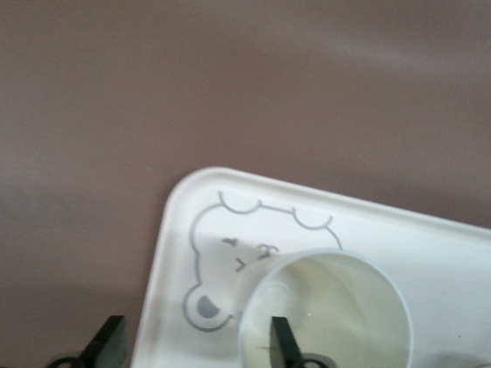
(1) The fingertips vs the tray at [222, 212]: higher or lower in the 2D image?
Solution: In the 2D image, the fingertips appear lower than the tray at [222, 212].
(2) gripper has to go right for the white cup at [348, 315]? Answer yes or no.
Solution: yes
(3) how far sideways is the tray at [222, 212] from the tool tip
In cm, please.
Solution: 1.3 centimeters right, approximately.
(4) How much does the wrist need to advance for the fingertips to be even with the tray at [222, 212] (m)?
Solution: 0.056 meters or so.
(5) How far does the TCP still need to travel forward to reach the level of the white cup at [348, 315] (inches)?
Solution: Estimated 1.2 inches.
